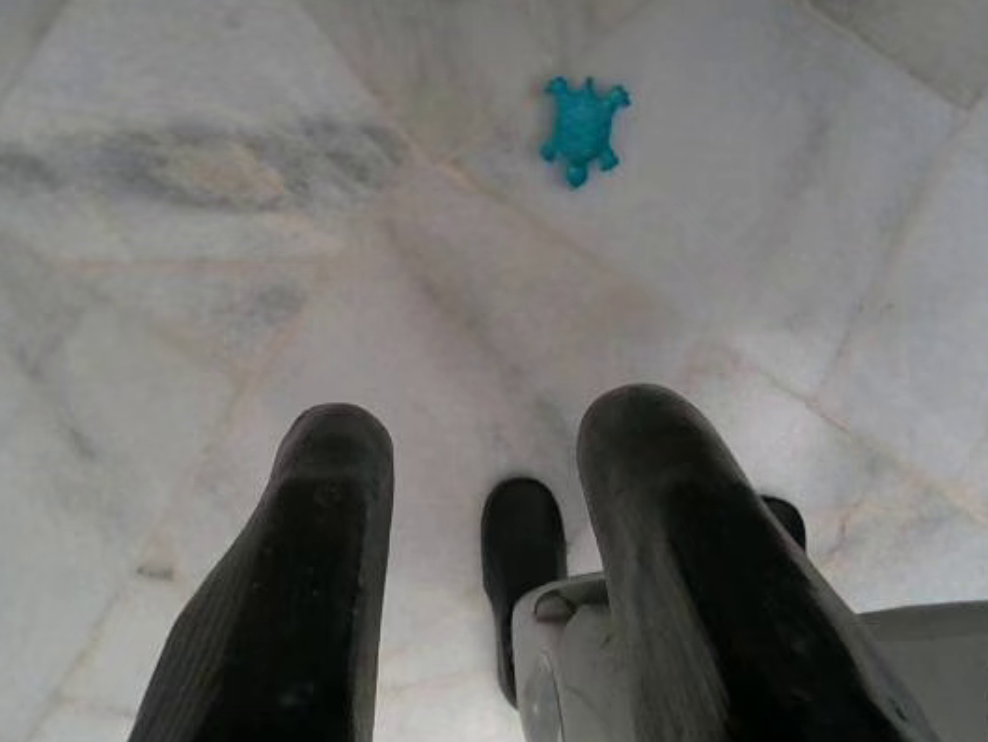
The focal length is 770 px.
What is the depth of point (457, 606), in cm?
63.6
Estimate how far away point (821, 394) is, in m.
0.641
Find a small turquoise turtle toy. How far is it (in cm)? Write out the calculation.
Position in the image: (582, 122)
Opposite edges: (580, 186), (590, 78)
Size in pixels = sqrt((590 - 580)**2 + (186 - 78)**2) = 108 px
Real size ~ 9.0 cm
Distance from the camera = focal length * real size / size in pixels = 770 * 9.0 / 108 = 64.2 cm
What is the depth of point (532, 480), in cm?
63.7
